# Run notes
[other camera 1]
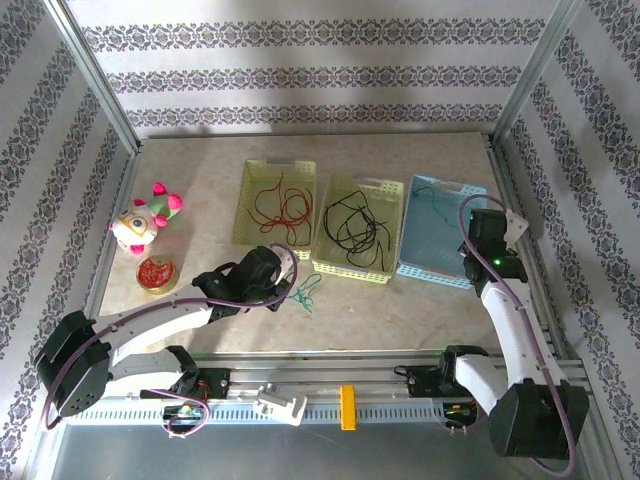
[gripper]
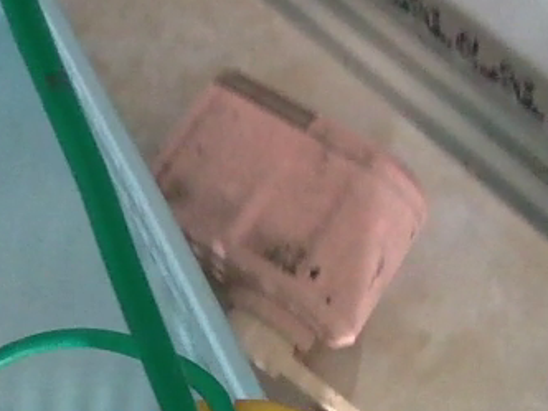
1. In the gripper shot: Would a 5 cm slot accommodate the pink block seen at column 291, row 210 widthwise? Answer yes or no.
no
